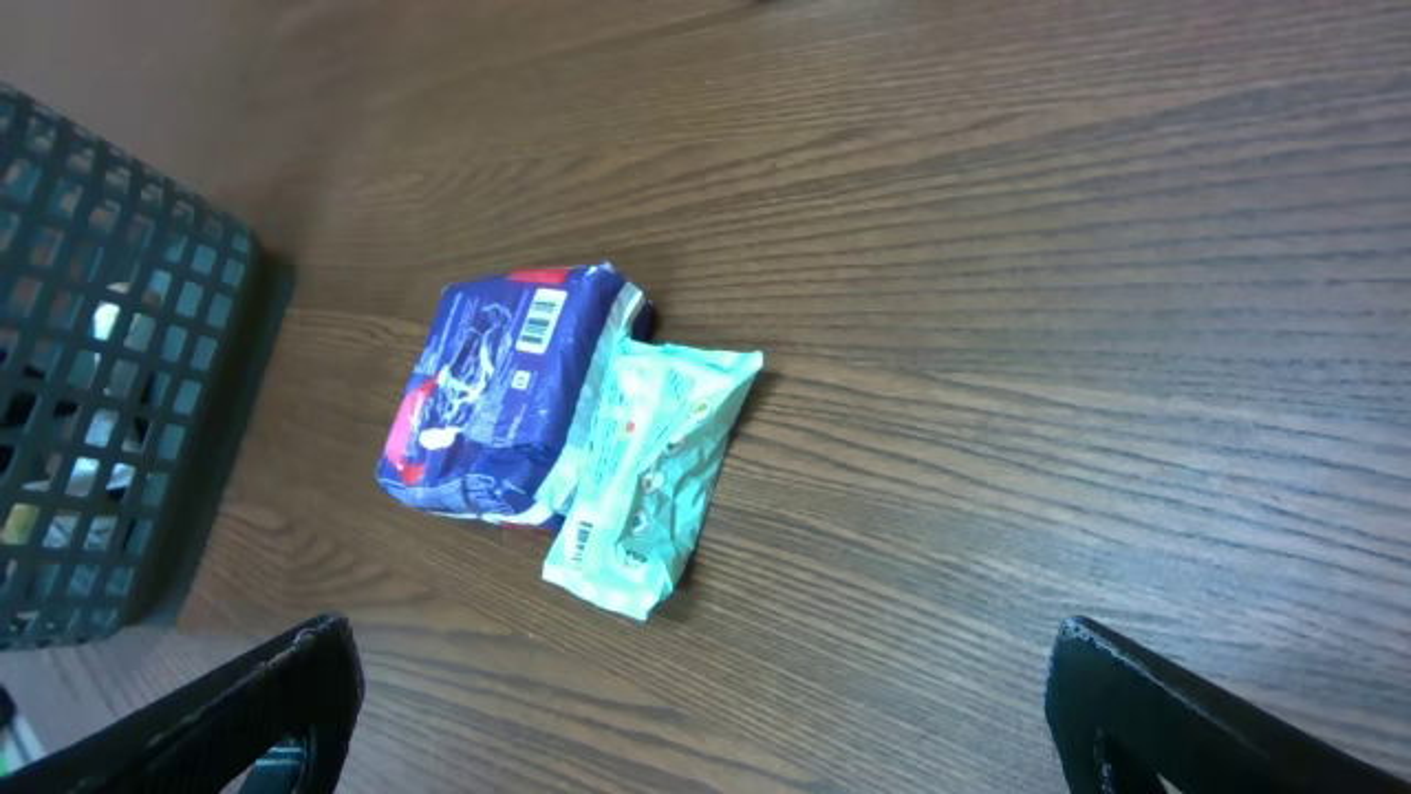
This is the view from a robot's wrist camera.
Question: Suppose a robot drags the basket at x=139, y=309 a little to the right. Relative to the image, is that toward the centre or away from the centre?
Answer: Toward the centre

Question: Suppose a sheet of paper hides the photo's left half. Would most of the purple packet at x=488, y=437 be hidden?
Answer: Yes

